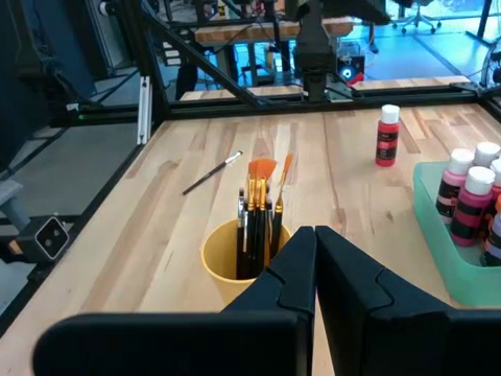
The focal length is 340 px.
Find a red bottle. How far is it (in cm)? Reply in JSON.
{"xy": [386, 136], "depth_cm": 54.1}
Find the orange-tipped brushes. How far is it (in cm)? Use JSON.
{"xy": [259, 213], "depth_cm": 31.6}
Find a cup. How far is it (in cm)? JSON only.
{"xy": [230, 264], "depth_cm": 33.5}
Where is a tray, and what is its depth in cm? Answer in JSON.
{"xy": [499, 281], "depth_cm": 31.3}
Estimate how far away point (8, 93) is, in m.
2.427
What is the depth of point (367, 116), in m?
0.736
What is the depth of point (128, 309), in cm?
37.2
